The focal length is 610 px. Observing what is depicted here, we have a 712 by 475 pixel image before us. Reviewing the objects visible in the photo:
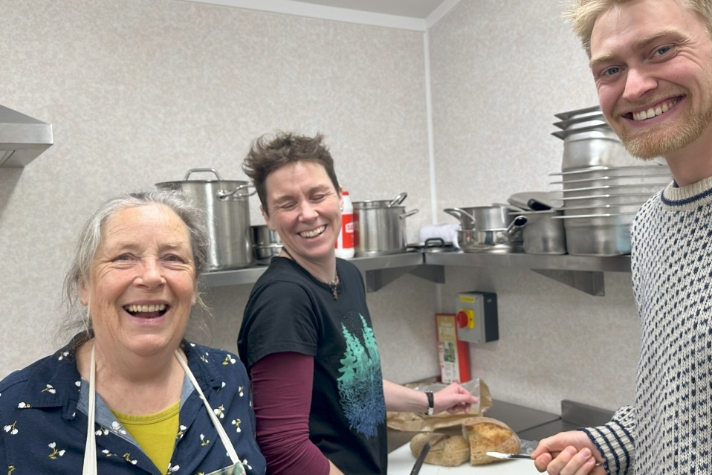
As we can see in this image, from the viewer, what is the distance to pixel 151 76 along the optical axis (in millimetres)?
1938

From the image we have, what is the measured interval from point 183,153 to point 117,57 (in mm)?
340

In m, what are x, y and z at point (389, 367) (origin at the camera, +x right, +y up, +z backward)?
(0.13, -0.50, -2.35)

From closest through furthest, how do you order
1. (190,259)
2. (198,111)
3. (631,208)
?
(190,259), (631,208), (198,111)

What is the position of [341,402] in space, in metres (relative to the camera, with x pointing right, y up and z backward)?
(-0.03, -0.34, -1.28)

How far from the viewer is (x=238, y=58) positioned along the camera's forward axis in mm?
2084

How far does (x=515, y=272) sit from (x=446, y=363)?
19.4 inches

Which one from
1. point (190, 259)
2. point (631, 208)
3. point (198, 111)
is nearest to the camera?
point (190, 259)

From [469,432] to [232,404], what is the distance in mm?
826

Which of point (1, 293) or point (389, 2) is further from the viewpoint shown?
point (389, 2)

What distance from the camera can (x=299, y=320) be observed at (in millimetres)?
1212

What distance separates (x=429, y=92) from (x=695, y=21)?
5.70ft

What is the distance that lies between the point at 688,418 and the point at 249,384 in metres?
0.77

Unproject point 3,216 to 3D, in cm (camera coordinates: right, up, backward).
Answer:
(-97, 6, -173)

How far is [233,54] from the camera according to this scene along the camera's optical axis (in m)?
2.07

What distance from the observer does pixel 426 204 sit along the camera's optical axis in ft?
8.17

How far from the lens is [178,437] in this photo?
1.04 m

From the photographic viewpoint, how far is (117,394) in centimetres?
103

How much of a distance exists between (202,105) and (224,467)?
4.26 ft

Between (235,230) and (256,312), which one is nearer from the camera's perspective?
(256,312)

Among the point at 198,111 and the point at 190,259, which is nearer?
the point at 190,259

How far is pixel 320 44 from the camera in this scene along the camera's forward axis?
2233mm

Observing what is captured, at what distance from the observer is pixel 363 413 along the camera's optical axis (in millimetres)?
1315
